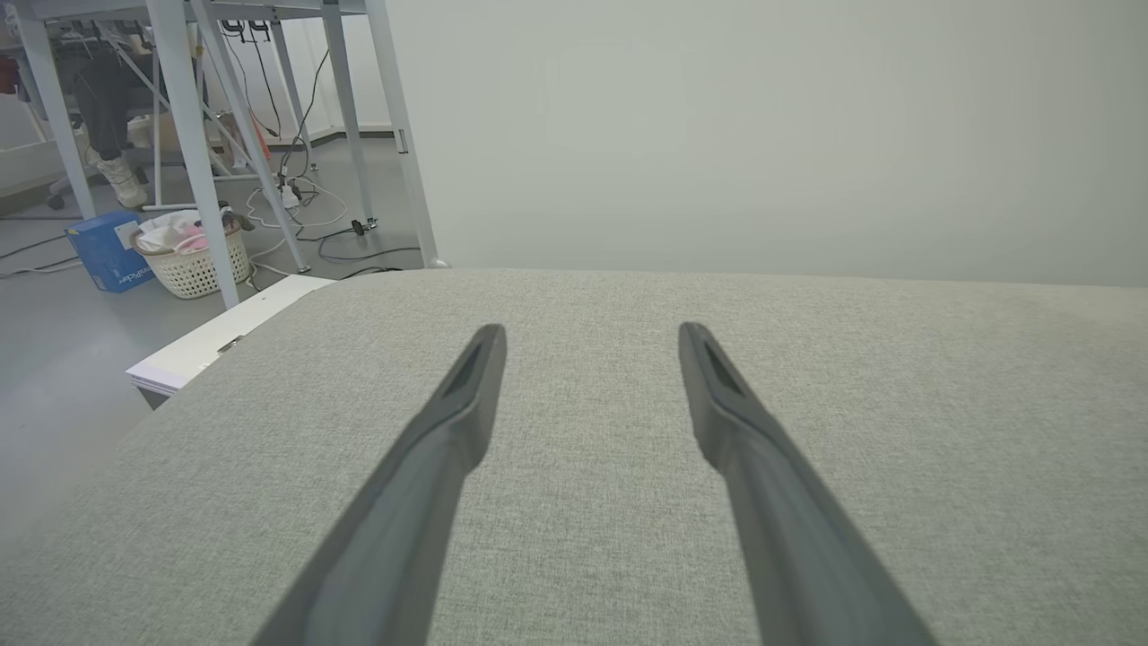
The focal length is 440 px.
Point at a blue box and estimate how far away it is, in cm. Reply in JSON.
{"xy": [117, 267], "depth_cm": 118.3}
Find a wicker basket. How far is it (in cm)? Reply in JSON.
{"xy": [185, 270], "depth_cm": 110.5}
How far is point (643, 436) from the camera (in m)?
0.25
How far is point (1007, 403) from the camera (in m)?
0.26
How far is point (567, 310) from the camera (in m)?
0.37
